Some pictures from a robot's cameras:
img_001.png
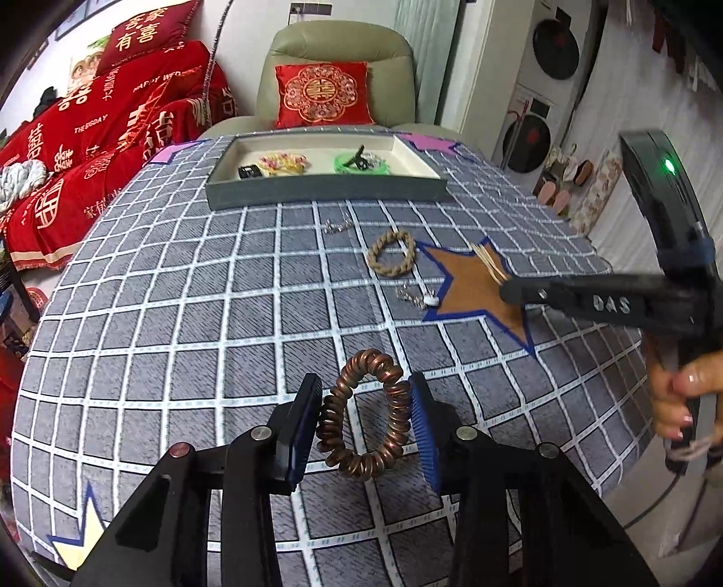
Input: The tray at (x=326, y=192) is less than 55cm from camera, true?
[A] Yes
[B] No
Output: A
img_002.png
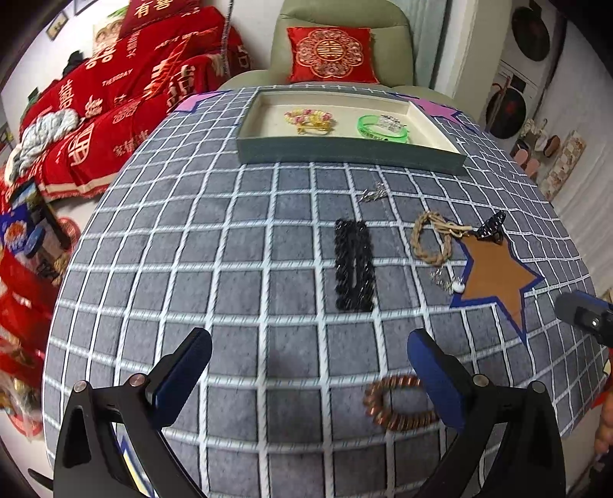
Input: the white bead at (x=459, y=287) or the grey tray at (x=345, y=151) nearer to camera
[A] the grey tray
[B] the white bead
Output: B
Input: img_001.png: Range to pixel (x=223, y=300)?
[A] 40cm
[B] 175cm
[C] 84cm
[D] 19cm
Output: D
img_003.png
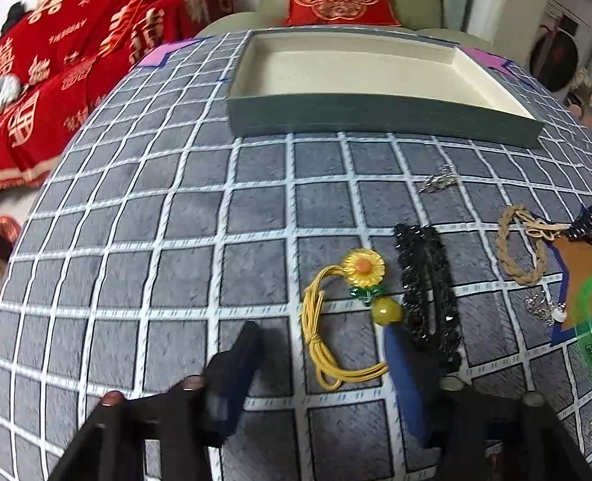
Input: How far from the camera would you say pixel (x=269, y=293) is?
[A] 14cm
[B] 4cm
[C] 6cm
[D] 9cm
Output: A
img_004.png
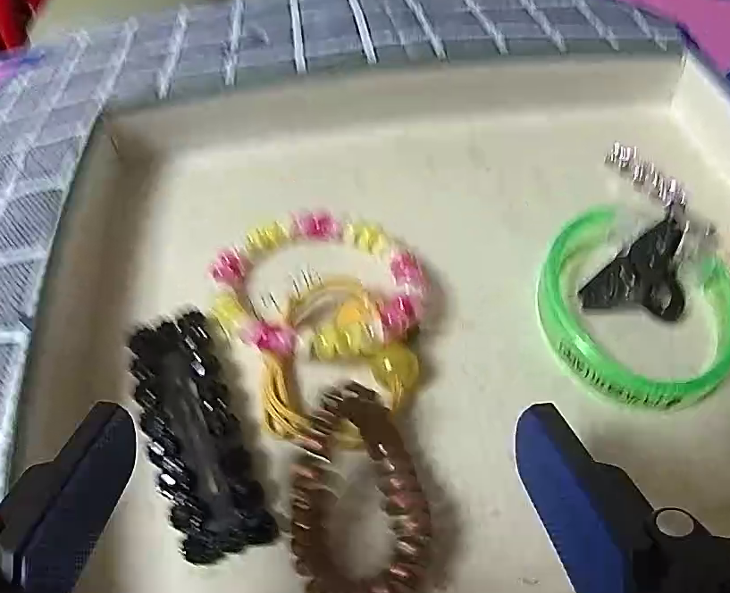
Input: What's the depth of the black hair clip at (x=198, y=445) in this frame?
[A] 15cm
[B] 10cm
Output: A
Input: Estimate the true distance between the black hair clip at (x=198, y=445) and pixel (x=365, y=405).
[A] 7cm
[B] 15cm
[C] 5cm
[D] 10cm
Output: C
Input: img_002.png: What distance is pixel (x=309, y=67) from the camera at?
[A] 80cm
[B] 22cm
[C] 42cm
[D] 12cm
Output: A
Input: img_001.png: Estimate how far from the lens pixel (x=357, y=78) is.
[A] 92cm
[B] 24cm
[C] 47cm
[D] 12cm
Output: A
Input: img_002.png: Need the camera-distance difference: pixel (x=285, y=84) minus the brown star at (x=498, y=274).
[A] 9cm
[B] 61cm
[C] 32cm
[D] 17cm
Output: B
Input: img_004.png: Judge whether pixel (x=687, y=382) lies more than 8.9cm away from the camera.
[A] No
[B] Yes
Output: B
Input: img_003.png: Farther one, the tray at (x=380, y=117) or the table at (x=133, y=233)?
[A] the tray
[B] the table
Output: A
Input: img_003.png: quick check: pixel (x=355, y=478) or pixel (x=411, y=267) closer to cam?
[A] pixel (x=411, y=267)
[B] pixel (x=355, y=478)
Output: B
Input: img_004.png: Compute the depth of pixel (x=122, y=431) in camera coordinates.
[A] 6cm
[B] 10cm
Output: B
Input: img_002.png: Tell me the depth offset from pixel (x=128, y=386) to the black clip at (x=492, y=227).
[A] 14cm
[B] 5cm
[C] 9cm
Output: A
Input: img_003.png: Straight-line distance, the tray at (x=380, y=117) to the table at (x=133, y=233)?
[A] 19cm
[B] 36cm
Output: A
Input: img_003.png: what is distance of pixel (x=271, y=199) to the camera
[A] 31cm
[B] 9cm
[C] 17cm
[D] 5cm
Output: C
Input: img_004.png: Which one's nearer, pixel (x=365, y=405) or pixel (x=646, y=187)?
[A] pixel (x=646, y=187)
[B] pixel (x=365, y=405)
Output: B
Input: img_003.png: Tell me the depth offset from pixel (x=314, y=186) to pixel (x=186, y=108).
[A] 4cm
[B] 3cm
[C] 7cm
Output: C
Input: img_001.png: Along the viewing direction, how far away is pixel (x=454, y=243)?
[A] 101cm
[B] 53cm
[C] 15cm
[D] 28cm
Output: D
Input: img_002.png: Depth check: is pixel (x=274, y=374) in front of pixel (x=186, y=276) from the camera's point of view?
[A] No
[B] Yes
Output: B
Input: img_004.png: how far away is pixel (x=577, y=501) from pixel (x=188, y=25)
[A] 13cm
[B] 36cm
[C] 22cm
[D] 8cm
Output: B
